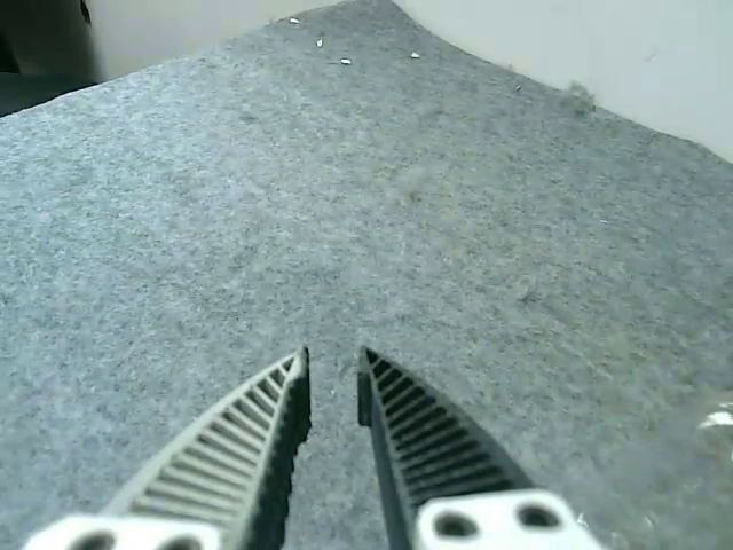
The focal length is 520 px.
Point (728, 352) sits 9.8 inches from the camera.
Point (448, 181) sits 12.4 inches from the camera.
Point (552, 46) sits 15.6 inches from the camera.
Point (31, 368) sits 8.6 inches from the camera.
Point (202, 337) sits 9.2 inches from the camera.
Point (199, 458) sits 3.6 inches from the camera.
